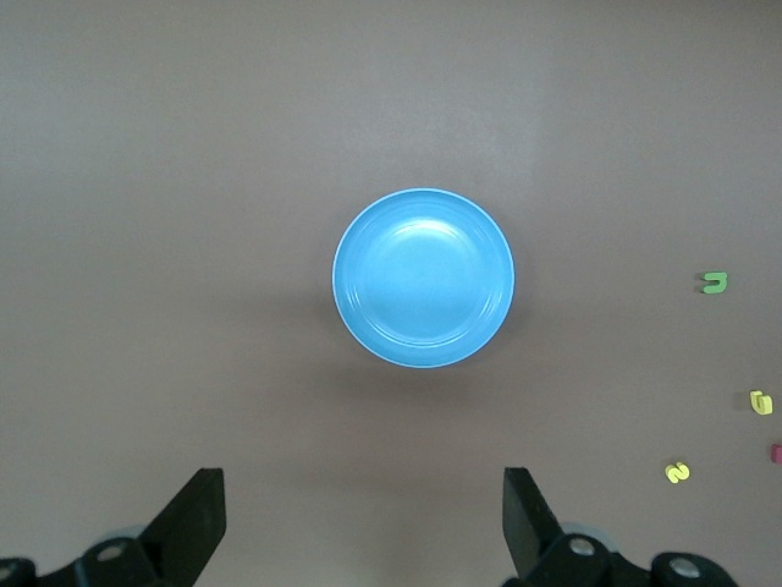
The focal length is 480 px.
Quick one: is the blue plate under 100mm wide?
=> No
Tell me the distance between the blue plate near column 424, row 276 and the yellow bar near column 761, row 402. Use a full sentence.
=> The actual distance between the blue plate and the yellow bar is close to 412mm.
